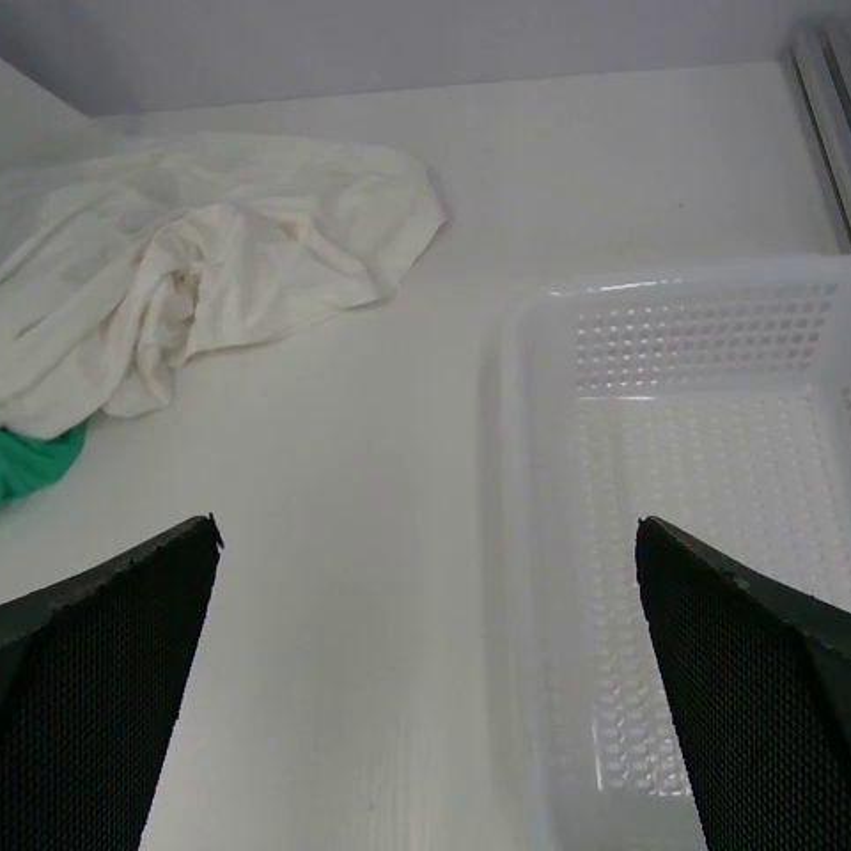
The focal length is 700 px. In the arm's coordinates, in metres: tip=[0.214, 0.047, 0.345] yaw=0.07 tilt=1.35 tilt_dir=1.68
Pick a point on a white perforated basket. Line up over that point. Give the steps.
White perforated basket: pixel (530, 587)
Going straight down, the gripper lands at: (502, 698)
Offset right in the picture ≈ 0.022 m
Offset up in the picture ≈ 0.046 m
Picture right, in the arm's axes = (cos(yaw), sin(yaw)) = (cos(0.07), sin(0.07)) = (0.998, 0.070)
Picture up, in the arm's axes = (-sin(yaw), cos(yaw)) = (-0.070, 0.998)
Move = offset right · picture right + offset up · picture up = 0.022 · (0.998, 0.070) + 0.046 · (-0.070, 0.998) = (0.019, 0.047) m
New position = tip + move = (0.214, 0.047) + (0.019, 0.047) = (0.233, 0.094) m
Length of the move = √(0.019² + 0.047²) = 0.051 m
Lined up before moving (within 0.02 m)? 0.051 ≥ 0.02, so no
